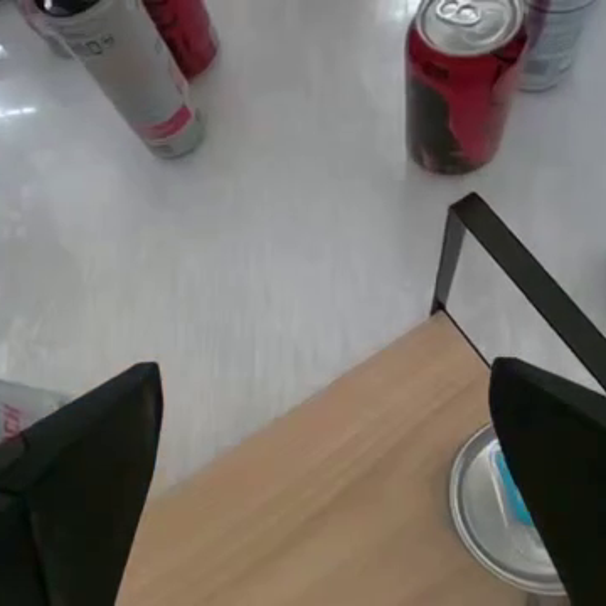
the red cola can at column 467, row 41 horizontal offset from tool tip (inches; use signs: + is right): 3.5
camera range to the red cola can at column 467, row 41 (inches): 10.9
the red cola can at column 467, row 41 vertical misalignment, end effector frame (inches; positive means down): -3.3
